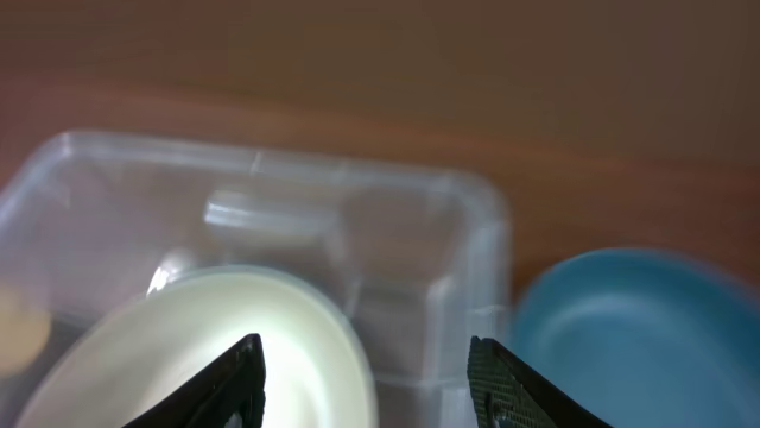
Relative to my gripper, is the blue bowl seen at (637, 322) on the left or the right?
right
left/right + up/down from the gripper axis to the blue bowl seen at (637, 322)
right by 20.2cm and down by 13.1cm
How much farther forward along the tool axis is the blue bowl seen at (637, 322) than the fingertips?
16.5cm
